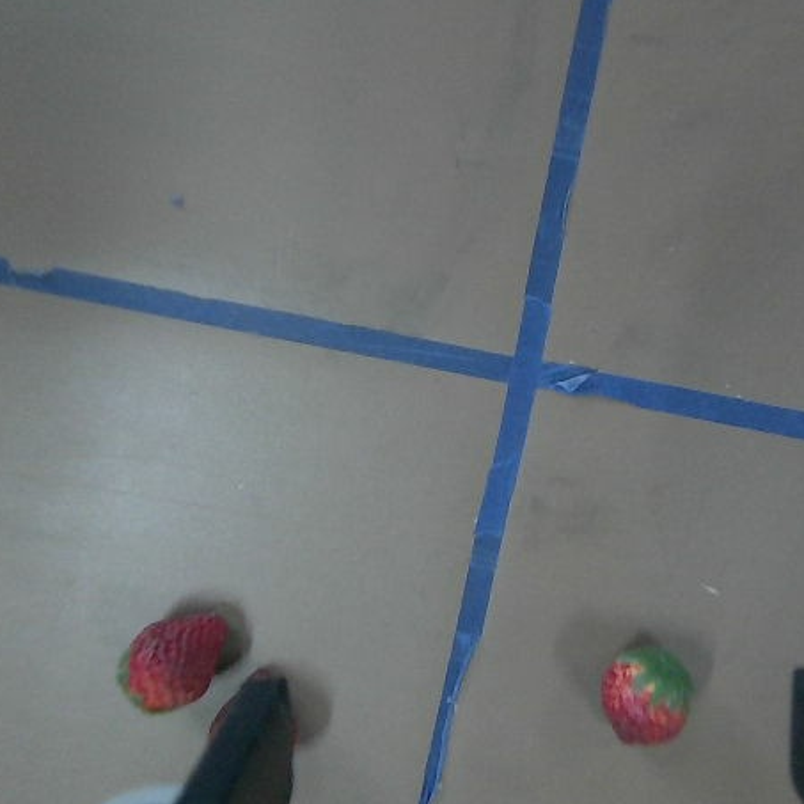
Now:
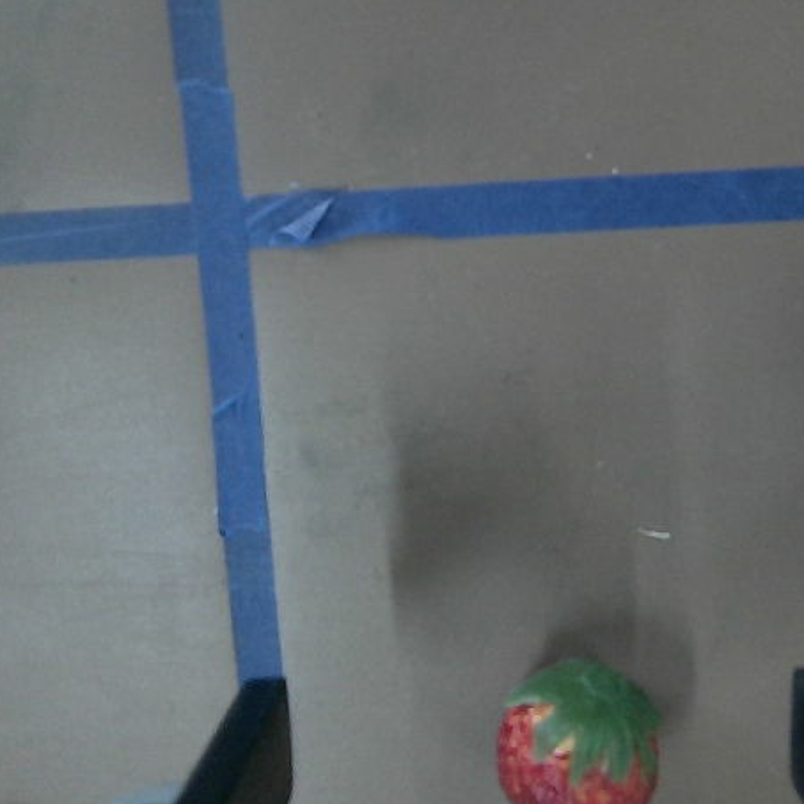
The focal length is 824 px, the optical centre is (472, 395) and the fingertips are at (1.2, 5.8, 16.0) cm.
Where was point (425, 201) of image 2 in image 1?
[637, 386]
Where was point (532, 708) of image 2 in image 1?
[632, 665]
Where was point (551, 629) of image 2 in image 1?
[640, 627]
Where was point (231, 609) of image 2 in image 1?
[467, 576]
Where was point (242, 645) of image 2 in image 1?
[467, 597]
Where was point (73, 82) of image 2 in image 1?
[470, 282]
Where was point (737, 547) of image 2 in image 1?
[753, 612]
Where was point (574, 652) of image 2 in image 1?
[652, 642]
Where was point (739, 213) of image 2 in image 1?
[795, 433]
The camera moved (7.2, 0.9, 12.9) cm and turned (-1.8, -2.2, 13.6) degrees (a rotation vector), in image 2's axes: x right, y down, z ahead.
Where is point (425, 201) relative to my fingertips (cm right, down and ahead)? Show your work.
Match in image 1: (637, 386)
Lens distortion: small
Without the rotation = (637, 386) rotated by (1.8, 2.2, -13.6) degrees = (660, 317)
Parallax in x = 660 - 425 = 235 px
Pixels from centre = 660 - 472 = 188 px
Depth = (focal length * move right - pixels from centre * move ahead) / parallax = (824 * 7.2 - 188 * 12.9) / 235 = (5932.8 - 2425.2) / 235 = 3507.6 / 235 = 14.9 cm
Right of the camera = (x - centre x) * depth / focal length = (425 - 472) * 14.9 / 824 = -0.8 cm
Down from the camera = (y - centre y) * depth / focal length = (201 - 395) * 14.9 / 824 = -3.5 cm
From the fingertips = (right, down, depth) - fingertips = (-0.8, -3.5, 14.9) - (1.2, 5.8, 16.0) = (-2.0, -9.3, -1.1) cm
Between the fingers? no
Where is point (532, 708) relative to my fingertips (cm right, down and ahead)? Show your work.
Match in image 1: (632, 665)
Lens distortion: small
Without the rotation = (632, 665) rotated by (1.8, 2.2, -13.6) degrees = (719, 591)
Parallax in x = 719 - 532 = 187 px
Pixels from centre = 719 - 472 = 247 px
Depth = (focal length * move right - pixels from centre * move ahead) / parallax = (824 * 7.2 - 247 * 12.9) / 187 = (5932.8 - 3186.3) / 187 = 2746.5 / 187 = 14.7 cm
Right of the camera = (x - centre x) * depth / focal length = (532 - 472) * 14.7 / 824 = 1.1 cm
Down from the camera = (y - centre y) * depth / focal length = (708 - 395) * 14.7 / 824 = 5.6 cm
From the fingertips = (right, down, depth) - fingertips = (1.1, 5.6, 14.7) - (1.2, 5.8, 16.0) = (-0.1, -0.2, -1.3) cm
Between the fingers? yes
